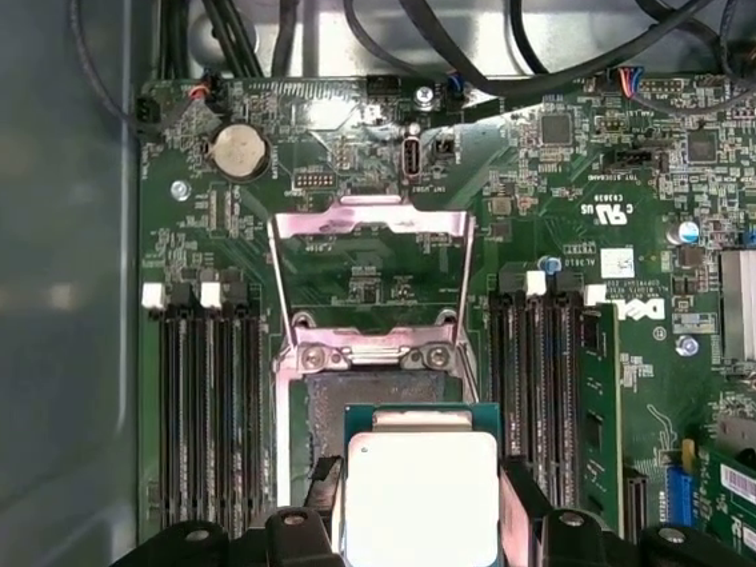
<question>Would you say the coin battery is narrower than 1 centimeter?
A) No
B) Yes</question>
<answer>A</answer>
<question>To bring the green circuit board located at (567, 195) to the coin battery, should the robot move it toward the left or the right side of the image?
A) right
B) left</question>
<answer>B</answer>
